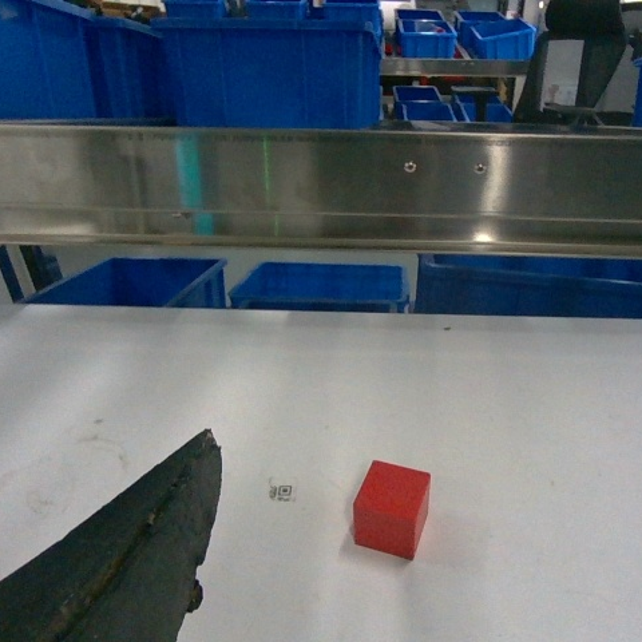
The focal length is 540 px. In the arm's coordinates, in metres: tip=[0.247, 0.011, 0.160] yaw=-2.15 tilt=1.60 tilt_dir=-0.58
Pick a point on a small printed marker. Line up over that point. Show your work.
Small printed marker: pixel (278, 491)
Going straight down, the gripper lands: below the picture
Error right in the picture ≈ -0.080 m
Error up in the picture ≈ 0.169 m
Picture right, in the arm's axes = (cos(yaw), sin(yaw)) = (cos(-2.15), sin(-2.15)) = (-0.547, -0.837)
Picture up, in the arm's axes = (-sin(yaw), cos(yaw)) = (0.837, -0.547)
Move = error right × picture right + error up × picture up = -0.080 × (-0.547, -0.837) + 0.169 × (0.837, -0.547) = (0.185, -0.025) m
Target = tip + move = (0.247, 0.011) + (0.185, -0.025) = (0.432, -0.014) m
Length of the move = √(0.185² + (-0.025)²) = 0.187 m
Lined up to begin with (within 0.02 m)? 0.187 ≥ 0.02, so no
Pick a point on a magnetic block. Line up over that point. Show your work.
Magnetic block: pixel (392, 508)
Going straight down, the gripper lands: below the picture
Error right in the picture ≈ -0.008 m
Error up in the picture ≈ 0.129 m
Picture right, in the arm's axes = (cos(yaw), sin(yaw)) = (cos(-2.15), sin(-2.15)) = (-0.547, -0.837)
Picture up, in the arm's axes = (-sin(yaw), cos(yaw)) = (0.837, -0.547)
Move = error right × picture right + error up × picture up = -0.008 × (-0.547, -0.837) + 0.129 × (0.837, -0.547) = (0.112, -0.064) m
Target = tip + move = (0.247, 0.011) + (0.112, -0.064) = (0.359, -0.053) m
Length of the move = √(0.112² + (-0.064)²) = 0.129 m
Lined up to begin with (within 0.02 m)? 0.129 ≥ 0.02, so no
